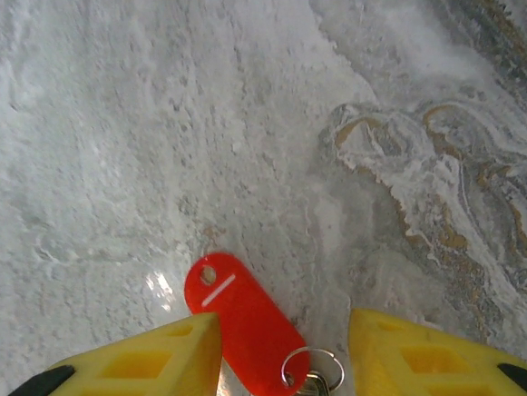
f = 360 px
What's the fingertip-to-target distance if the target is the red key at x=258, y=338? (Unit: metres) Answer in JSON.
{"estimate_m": 0.015}
